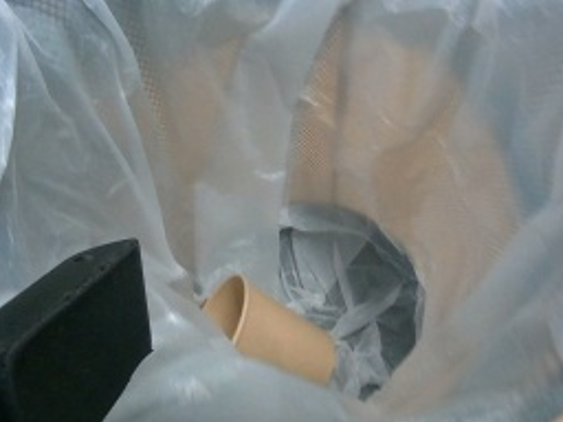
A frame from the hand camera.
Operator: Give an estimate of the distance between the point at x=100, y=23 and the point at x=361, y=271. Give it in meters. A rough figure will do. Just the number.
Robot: 0.24
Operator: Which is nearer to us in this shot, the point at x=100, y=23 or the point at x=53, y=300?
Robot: point at x=53, y=300
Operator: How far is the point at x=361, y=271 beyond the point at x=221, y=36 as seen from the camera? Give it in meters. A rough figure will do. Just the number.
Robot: 0.13
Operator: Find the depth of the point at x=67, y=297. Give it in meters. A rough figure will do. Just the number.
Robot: 0.07
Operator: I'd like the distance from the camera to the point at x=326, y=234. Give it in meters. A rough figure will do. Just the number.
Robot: 0.37
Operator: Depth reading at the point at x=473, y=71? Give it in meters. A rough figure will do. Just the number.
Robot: 0.21
